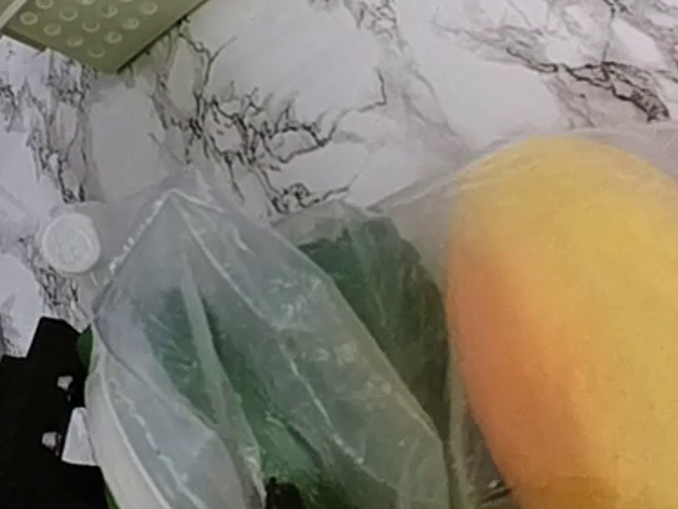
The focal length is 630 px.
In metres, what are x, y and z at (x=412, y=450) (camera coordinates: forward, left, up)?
(0.120, -0.015, -0.039)

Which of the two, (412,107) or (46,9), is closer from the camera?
(412,107)

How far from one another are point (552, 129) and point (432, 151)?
0.141ft

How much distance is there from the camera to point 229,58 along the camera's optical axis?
0.944 feet

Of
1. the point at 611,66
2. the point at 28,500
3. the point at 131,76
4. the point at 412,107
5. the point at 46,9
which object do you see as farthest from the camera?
the point at 131,76

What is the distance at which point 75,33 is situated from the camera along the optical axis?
299mm

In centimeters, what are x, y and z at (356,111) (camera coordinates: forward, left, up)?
(23.7, -0.7, 5.5)

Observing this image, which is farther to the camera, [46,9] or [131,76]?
[131,76]

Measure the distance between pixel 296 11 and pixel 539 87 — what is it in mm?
126

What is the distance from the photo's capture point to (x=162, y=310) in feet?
0.406

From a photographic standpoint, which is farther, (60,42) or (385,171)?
(60,42)

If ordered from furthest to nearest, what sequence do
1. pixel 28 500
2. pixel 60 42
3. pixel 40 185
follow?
pixel 40 185
pixel 60 42
pixel 28 500

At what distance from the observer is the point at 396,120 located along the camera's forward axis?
225 mm

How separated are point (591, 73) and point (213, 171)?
0.166 m

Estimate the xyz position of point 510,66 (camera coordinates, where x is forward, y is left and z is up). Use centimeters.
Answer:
(20.3, -6.0, 6.3)

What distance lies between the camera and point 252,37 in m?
0.282

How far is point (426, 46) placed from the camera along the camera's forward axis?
0.225m

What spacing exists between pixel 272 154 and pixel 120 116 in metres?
0.126

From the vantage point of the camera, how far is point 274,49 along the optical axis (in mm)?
271

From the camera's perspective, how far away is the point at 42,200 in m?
0.359

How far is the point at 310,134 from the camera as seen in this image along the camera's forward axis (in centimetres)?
24.7

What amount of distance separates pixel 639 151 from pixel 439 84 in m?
0.078

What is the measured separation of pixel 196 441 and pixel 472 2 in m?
0.188
